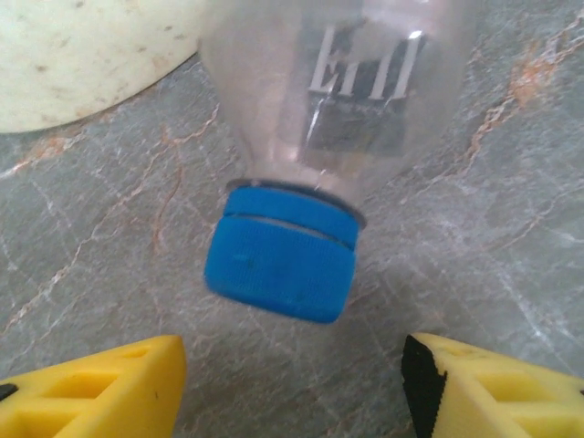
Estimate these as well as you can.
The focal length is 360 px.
If I drew a straight line from the spot at (x=130, y=321) to the spot at (x=337, y=351), how long would it be (cm)?
Answer: 6.4 centimeters
What depth does the camera see the spot at (x=102, y=317) at (cm)?
Answer: 11.4 centimeters
How far is the spot at (x=208, y=216) to the spot at (x=380, y=192) (cm)?
Answer: 5.3 centimeters
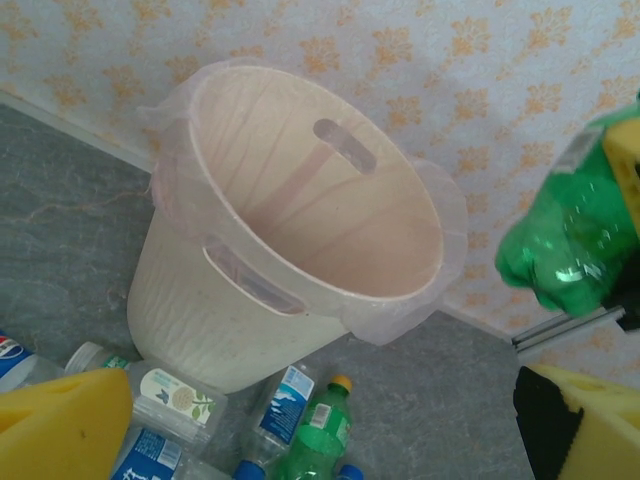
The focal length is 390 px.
If I drew a straight line from the spot at (x=403, y=255) to the spot at (x=497, y=207), how long would it be (cm)?
Answer: 35.1 centimeters
What depth does the camera see the spot at (x=60, y=391) at (cm)?
Answer: 7.6 centimeters
How far is the spot at (x=115, y=311) to the spot at (x=48, y=118) (cm)?
Answer: 32.7 centimeters
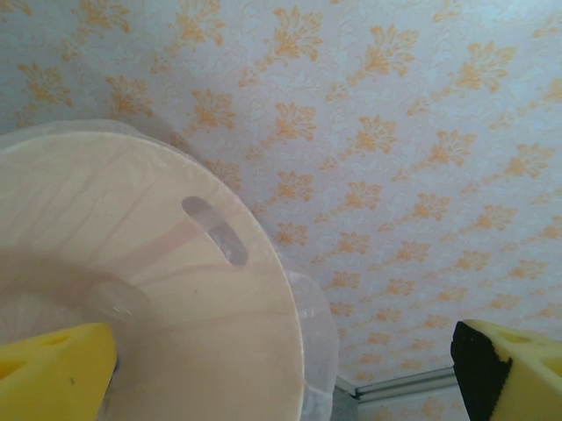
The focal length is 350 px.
If I drew a straight line from the spot at (x=386, y=182) to the spot at (x=289, y=231), how long would it be (cm)?
Answer: 15.9 centimeters
What depth does the camera see the spot at (x=289, y=231) at (cm)?
Answer: 52.0 centimeters
How far is the spot at (x=531, y=338) to the spot at (x=295, y=205) (cm)?
Answer: 41.2 centimeters
